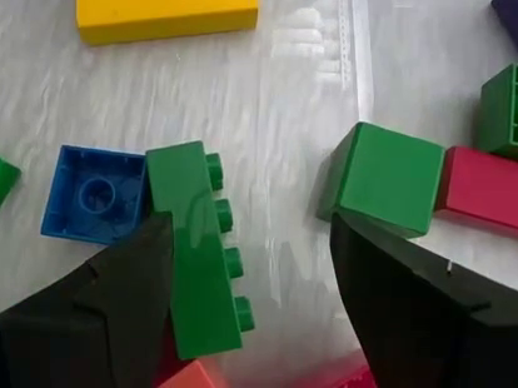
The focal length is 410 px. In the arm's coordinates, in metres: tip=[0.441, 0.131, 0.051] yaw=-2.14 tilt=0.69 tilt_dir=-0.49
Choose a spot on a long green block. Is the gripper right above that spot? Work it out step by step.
Long green block: at (198, 250)
Spot straight below the gripper: (247, 252)
Offset right in the picture ≈ -0.016 m
Offset up in the picture ≈ -0.003 m
Picture right, in the arm's axes = (cos(yaw), sin(yaw)) = (cos(-2.14), sin(-2.14)) = (-0.539, -0.842)
Picture up, in the arm's axes = (-sin(yaw), cos(yaw)) = (0.842, -0.539)
Move = offset right × picture right + offset up × picture up = -0.016 × (-0.539, -0.842) + (-0.003) × (0.842, -0.539) = (0.006, 0.015) m
Target = tip + move = (0.441, 0.131) + (0.006, 0.015) = (0.447, 0.146) m
Length of the move = √(0.006² + 0.015²) = 0.016 m
Lined up (within 0.02 m)? 0.016 < 0.02, so yes
